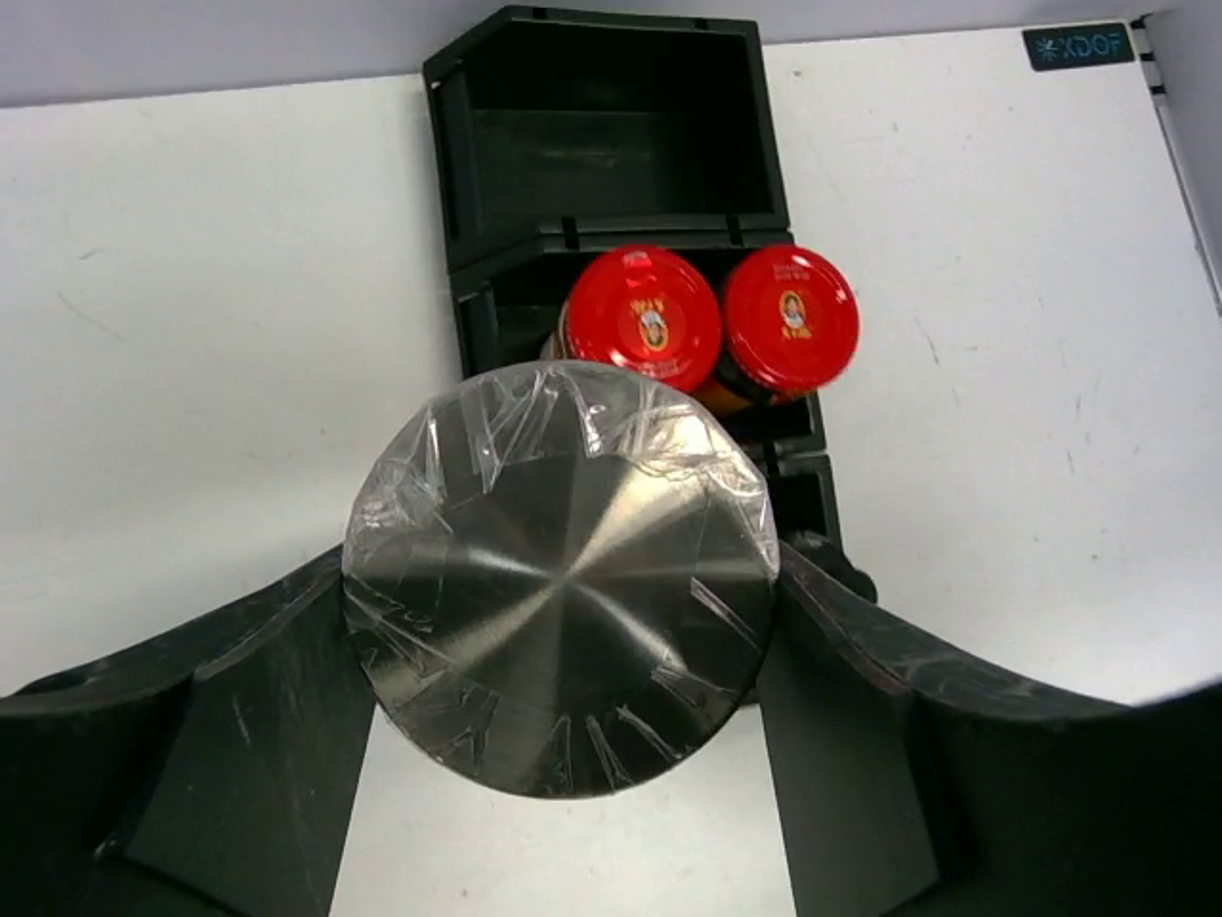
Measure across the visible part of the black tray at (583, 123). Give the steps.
Actual size ≈ 18.1 cm
Edges: (436, 143), (766, 103)
Apparent size = √((766 - 436)² + (143 - 103)²) = 332 px
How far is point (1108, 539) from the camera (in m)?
0.54
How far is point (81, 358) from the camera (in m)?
0.38
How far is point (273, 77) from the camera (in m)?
0.42
